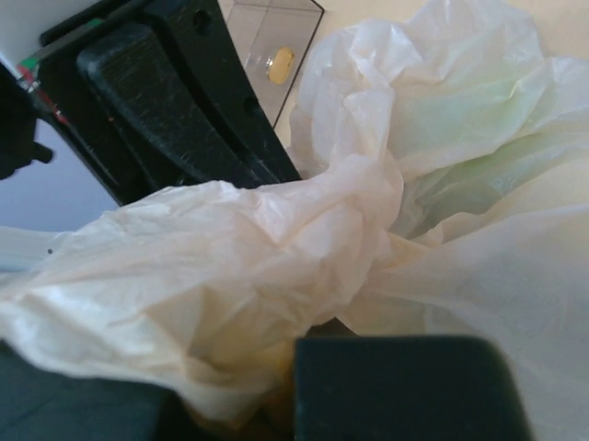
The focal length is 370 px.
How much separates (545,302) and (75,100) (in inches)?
8.34

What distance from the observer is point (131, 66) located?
0.104 metres

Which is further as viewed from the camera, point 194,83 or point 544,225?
point 544,225

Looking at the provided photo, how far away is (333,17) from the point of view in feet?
1.288

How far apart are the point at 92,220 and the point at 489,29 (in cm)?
80.9

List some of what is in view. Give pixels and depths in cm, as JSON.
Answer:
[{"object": "tray", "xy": [299, 22], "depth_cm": 39.8}]

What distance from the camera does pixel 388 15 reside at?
0.339 m

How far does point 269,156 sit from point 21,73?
7.8cm

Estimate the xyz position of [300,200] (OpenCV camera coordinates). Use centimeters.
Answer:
(0.1, -0.6, 9.2)

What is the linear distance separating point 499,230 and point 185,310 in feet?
0.582

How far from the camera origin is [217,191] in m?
0.097

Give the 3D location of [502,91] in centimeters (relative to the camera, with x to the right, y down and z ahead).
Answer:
(11.7, -7.5, 20.5)

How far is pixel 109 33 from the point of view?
0.349ft

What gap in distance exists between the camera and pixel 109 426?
37 mm

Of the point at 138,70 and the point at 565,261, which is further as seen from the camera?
the point at 565,261

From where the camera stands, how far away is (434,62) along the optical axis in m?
0.202

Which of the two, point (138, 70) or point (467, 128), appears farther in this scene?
point (467, 128)

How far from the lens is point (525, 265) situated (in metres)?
0.180
